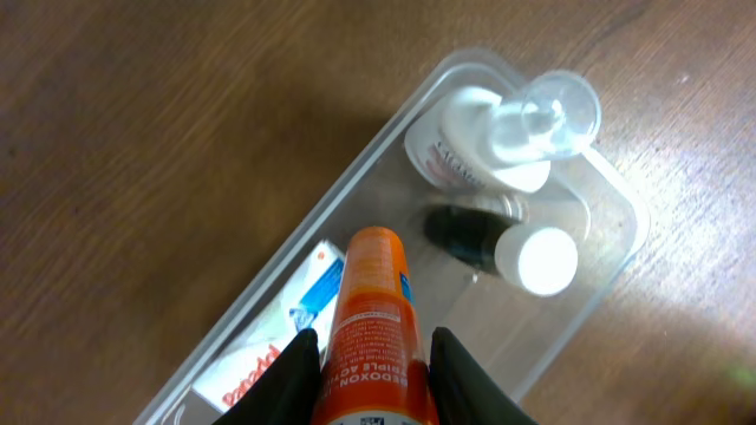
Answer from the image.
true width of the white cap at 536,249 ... 0.03 metres
